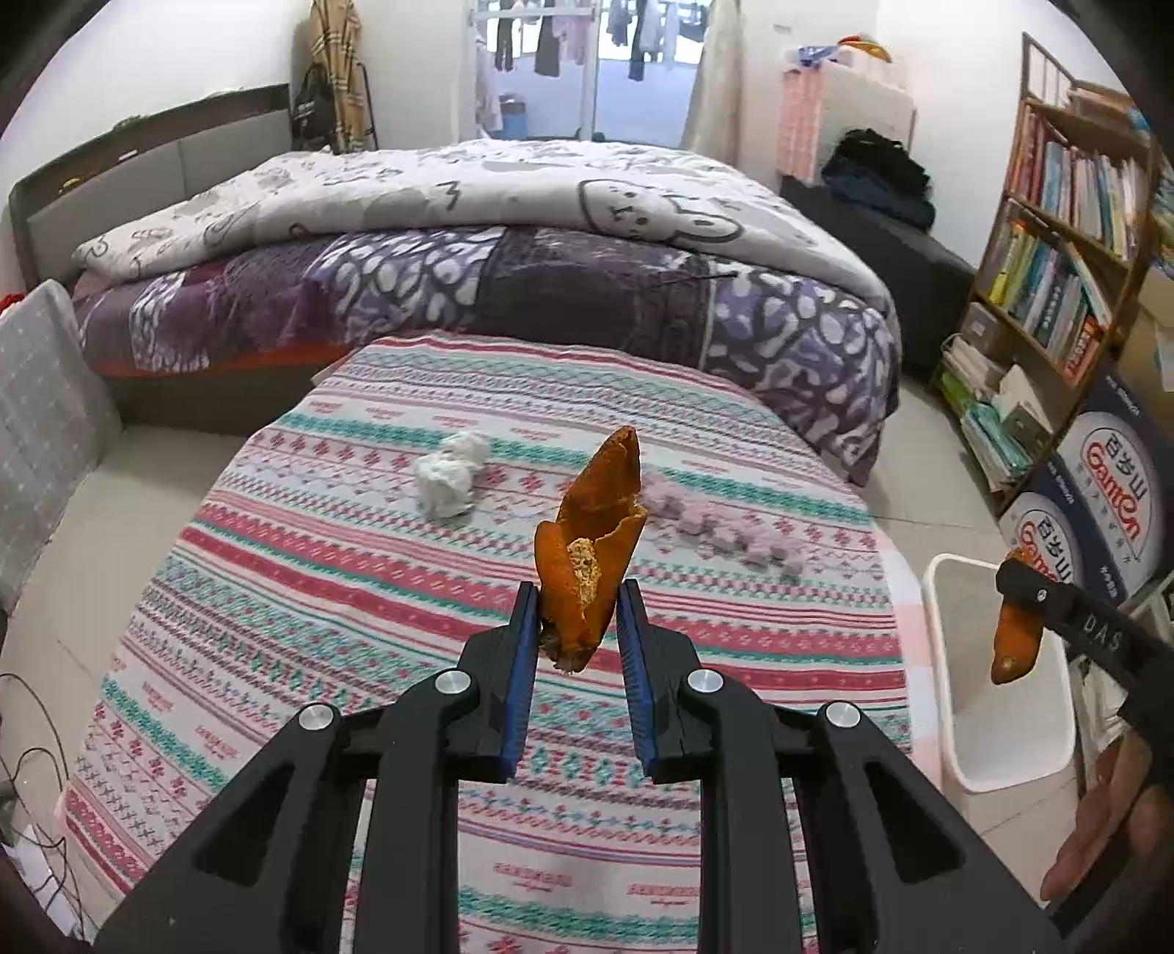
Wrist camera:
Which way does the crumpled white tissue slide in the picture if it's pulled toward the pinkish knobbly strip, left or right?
right
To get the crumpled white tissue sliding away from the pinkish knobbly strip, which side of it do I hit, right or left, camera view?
right
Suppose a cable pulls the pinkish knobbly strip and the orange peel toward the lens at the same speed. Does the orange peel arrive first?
yes
